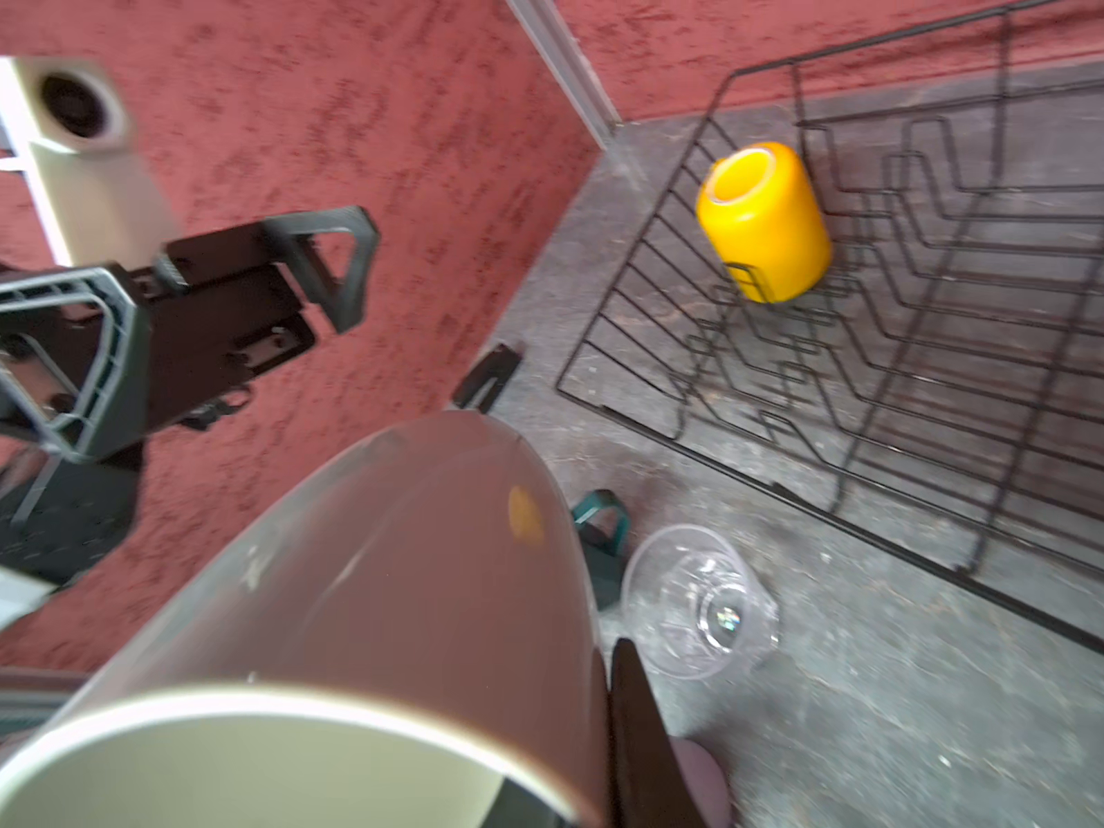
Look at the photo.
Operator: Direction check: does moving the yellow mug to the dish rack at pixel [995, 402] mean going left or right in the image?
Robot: Right.
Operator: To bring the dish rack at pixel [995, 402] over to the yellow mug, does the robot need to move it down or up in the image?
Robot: Up.
